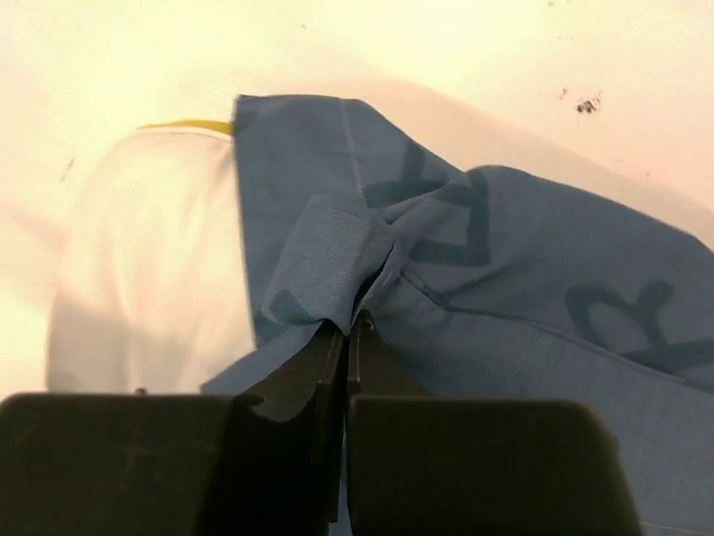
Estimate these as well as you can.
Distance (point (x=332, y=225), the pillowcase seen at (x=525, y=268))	99 mm
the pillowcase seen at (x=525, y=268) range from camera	192 mm
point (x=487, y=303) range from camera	189 mm
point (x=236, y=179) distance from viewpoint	210 mm
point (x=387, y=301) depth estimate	177 mm
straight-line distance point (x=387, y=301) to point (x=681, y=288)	140 mm
